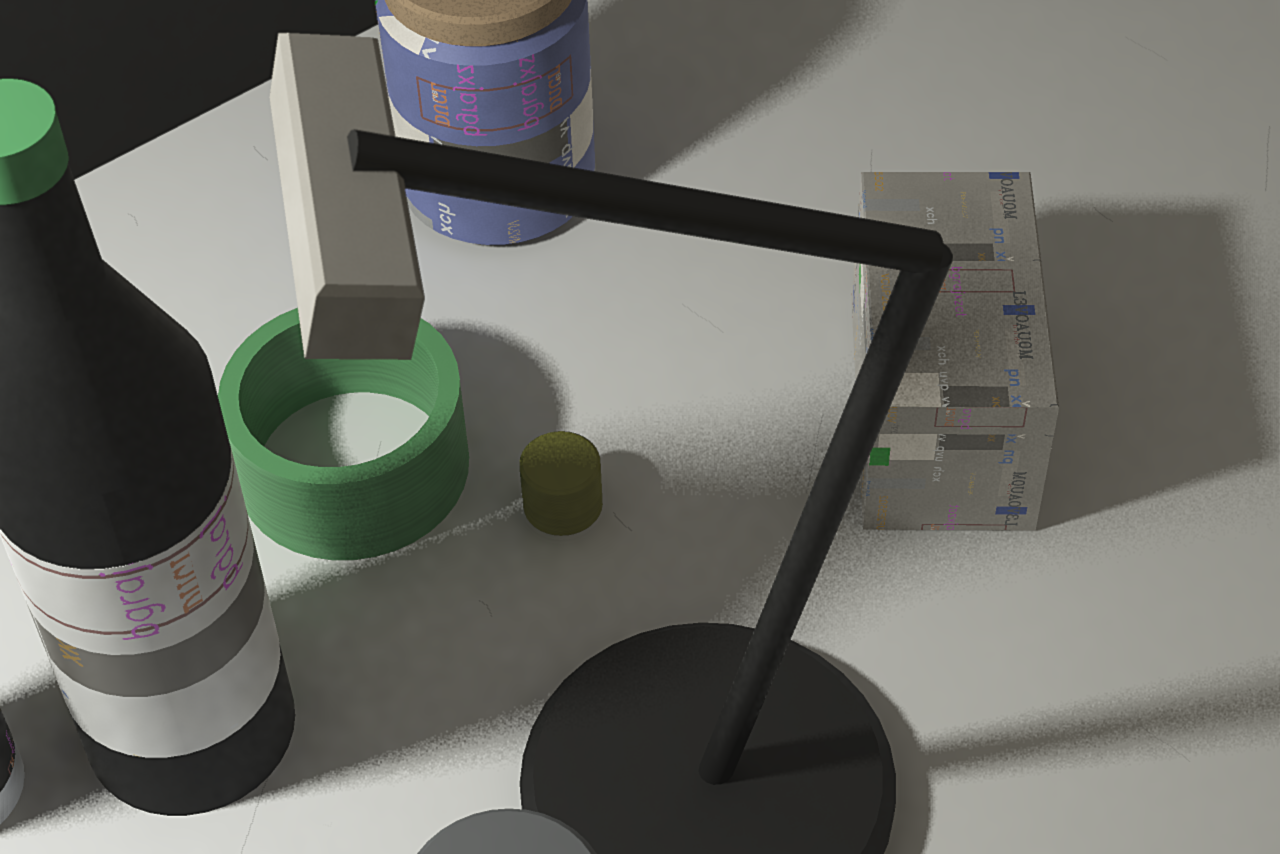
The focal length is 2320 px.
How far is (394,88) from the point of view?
0.943 m

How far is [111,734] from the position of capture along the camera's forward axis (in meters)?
0.783

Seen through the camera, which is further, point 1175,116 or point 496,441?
point 1175,116

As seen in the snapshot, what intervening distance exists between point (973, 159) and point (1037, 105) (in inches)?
1.82

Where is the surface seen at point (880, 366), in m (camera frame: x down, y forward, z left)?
(-0.017, 0.646, -0.067)

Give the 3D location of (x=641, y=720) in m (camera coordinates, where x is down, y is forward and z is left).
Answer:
(0.104, 0.821, -0.001)

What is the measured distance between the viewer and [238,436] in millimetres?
867

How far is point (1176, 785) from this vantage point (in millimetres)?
821

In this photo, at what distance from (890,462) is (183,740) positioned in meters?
0.275

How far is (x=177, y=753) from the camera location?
789mm

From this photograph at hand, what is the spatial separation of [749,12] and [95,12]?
0.397 m

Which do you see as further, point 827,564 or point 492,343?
point 492,343

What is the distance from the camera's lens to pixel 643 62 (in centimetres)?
106.3

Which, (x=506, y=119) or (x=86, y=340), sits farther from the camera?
(x=506, y=119)

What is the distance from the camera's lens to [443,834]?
68.0 cm

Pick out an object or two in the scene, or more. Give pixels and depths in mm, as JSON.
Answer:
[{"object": "box", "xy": [963, 361], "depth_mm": 847}, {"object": "cylinder", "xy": [561, 483], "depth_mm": 875}]

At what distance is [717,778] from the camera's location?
31.56 inches

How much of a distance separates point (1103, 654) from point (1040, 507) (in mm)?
70
